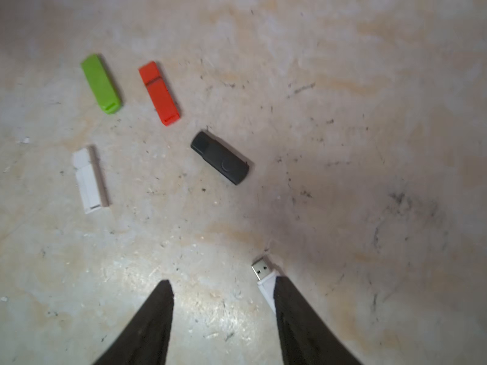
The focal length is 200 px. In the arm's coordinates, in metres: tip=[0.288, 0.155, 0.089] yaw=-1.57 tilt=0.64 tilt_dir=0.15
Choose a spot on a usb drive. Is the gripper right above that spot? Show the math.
Usb drive: pixel (263, 274)
Spot straight below the gripper: (233, 261)
Gap right in the picture ≈ 0.024 m
Gap up in the picture ≈ -0.008 m
Picture right, in the arm's axes = (cos(yaw), sin(yaw)) = (cos(-1.57), sin(-1.57)) = (0.001, -1.000)
Picture up, in the arm's axes = (-sin(yaw), cos(yaw)) = (1.000, 0.001)
Move = gap right × picture right + gap up × picture up = 0.024 × (0.001, -1.000) + (-0.008) × (1.000, 0.001) = (-0.008, -0.024) m
New position = tip + move = (0.288, 0.155) + (-0.008, -0.024) = (0.280, 0.131) m
Length of the move = √((-0.008)² + (-0.024)²) = 0.025 m
Lined up (within 0.02 m)? 0.025 ≥ 0.02, so no
